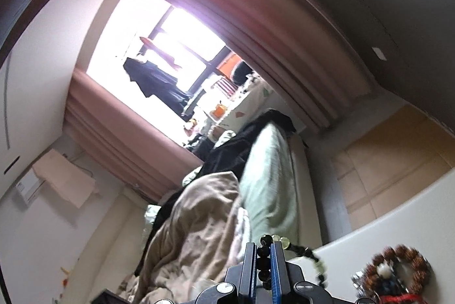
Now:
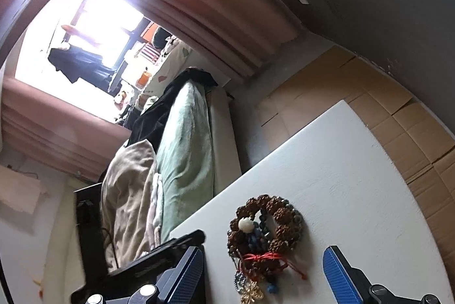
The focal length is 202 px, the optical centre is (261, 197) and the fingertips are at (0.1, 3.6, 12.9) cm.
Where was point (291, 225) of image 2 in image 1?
[425, 271]
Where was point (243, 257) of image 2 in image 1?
[382, 298]
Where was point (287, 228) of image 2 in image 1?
[424, 274]
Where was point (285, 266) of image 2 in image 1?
out of view
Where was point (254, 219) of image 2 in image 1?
[389, 266]
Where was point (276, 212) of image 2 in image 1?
[414, 260]
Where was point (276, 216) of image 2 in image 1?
[416, 264]
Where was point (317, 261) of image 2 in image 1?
[442, 300]
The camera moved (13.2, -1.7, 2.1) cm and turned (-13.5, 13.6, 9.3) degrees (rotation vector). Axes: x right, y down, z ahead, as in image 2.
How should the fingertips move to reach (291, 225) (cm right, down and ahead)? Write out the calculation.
Same point in image 1: (425, 271)
Lens distortion: too large to triangulate
Depth ≈ 21.2 cm
Right of the camera ≈ 3.3 cm
Down from the camera ≈ 3.0 cm
From the fingertips = (right, down, depth) - fingertips = (3.3, 3.0, 21.2) - (0.1, 3.6, 12.9) = (3.2, -0.6, 8.3) cm
Between the fingers? no
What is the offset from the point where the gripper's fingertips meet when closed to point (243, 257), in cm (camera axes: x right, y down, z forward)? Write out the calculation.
Same point in image 1: (382, 298)
Lens distortion: too large to triangulate
Depth ≈ 22.7 cm
Right of the camera ≈ -2.0 cm
Down from the camera ≈ 7.0 cm
From the fingertips = (right, down, depth) - fingertips = (-2.0, 7.0, 22.7) - (0.1, 3.6, 12.9) = (-2.1, 3.4, 9.8) cm
Between the fingers? no
